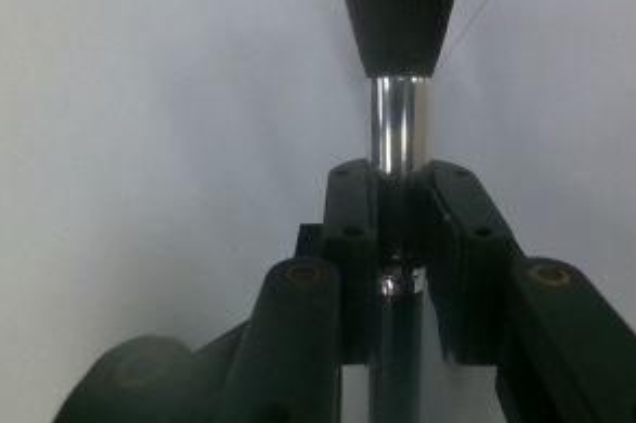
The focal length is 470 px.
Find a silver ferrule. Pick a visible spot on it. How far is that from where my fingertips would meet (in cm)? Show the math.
Where the fingertips would meet: pixel (392, 206), depth ≈ 11.2 cm
Silver ferrule: pixel (398, 90), depth ≈ 9.2 cm
Forward = object depth − fingertip depth = 9.2 − 11.2 = -2.0 cm
Right of the fingertips ≈ 0.0 cm
Down from the fingertips ≈ -2.4 cm
Distance = √(forward² + right² + down²) = √((-2.0)² + 0.0² + (-2.4)²) = 3.1 cm
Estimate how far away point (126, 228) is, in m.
0.15
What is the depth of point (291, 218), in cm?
13.8
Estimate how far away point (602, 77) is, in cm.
12.4
